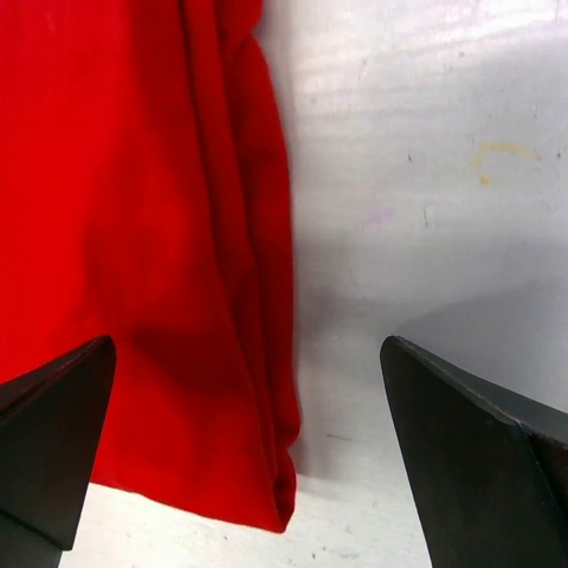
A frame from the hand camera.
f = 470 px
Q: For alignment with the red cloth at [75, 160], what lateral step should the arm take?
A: 5.9 cm left.
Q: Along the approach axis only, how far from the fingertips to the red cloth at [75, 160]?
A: 5.3 cm.
